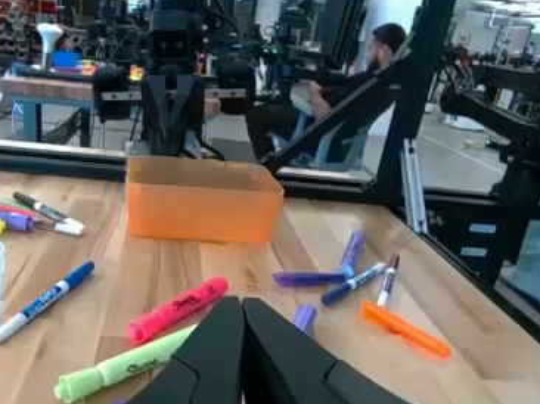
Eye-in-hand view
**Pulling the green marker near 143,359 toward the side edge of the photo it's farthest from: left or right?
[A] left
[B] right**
B

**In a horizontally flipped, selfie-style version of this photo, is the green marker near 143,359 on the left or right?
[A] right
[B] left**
A

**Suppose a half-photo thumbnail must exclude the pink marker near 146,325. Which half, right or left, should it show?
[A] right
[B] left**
A

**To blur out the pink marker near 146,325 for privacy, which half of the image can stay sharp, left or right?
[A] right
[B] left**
A

